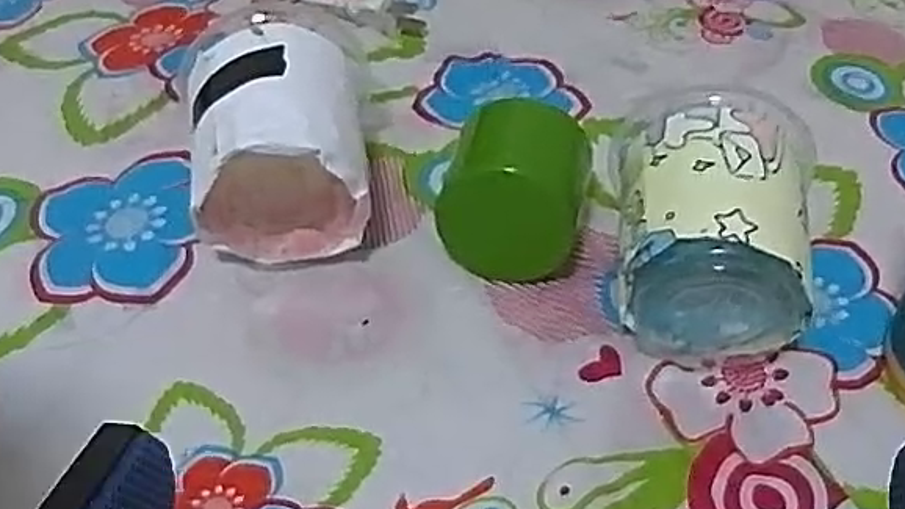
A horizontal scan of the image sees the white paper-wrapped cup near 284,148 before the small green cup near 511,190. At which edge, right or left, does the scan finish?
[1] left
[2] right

[2]

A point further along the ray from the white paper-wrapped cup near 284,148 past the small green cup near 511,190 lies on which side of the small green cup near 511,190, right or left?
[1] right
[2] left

[1]

